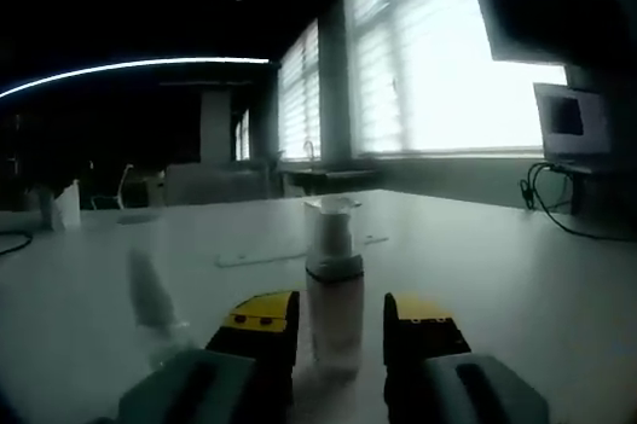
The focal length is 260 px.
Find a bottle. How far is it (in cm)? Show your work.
Location: (334, 263)
Opposite edges: (307, 286), (363, 286)
Size in the image = 363 - 307 = 56 px
Real size ≈ 3.0 cm
Distance from the camera = focal length × real size / size in the image = 260 × 3.0 / 56 = 13.9 cm
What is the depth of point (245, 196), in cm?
101.0
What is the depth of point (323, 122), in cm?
271.0
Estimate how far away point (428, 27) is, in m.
1.33
